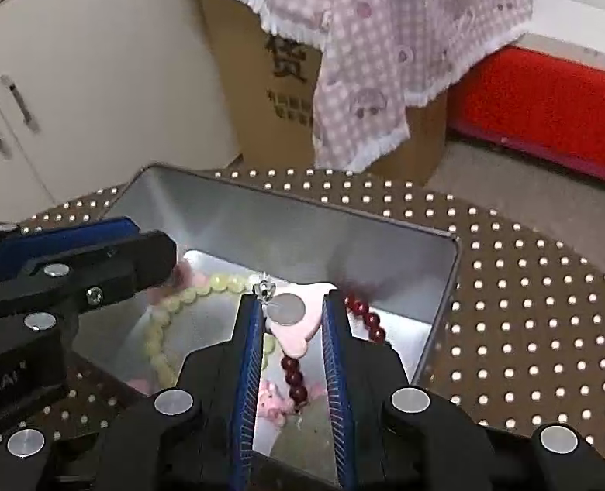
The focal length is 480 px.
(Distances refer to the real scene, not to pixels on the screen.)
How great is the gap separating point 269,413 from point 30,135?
0.786m

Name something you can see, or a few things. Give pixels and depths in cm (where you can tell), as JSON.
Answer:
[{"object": "brown dotted table", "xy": [568, 379], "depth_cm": 18.6}, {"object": "open silver tin", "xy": [375, 240], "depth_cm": 18.1}, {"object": "pale green bead bracelet", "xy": [155, 340]}, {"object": "dark red bead bracelet", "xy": [371, 321]}, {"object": "silver disc", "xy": [293, 314], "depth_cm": 12.8}]

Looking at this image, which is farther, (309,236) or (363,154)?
(363,154)

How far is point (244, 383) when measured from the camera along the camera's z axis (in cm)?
8.8

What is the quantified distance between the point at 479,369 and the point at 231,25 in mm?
930

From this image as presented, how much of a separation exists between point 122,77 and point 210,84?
10.31 inches

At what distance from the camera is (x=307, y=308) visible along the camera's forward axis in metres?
0.129

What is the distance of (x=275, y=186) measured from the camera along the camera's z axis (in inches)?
11.40

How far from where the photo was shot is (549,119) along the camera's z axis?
1.063 m

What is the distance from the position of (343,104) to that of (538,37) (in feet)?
2.012

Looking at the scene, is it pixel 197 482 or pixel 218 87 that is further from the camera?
pixel 218 87

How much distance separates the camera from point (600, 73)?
909 mm

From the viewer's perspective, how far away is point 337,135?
29.42 inches

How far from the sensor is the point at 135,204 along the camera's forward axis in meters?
0.210

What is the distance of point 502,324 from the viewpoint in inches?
8.28

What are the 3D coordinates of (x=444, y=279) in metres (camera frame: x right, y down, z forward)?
(0.055, 0.014, 0.180)

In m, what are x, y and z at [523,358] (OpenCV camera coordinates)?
(0.100, 0.053, 0.197)

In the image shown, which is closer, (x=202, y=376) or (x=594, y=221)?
(x=202, y=376)
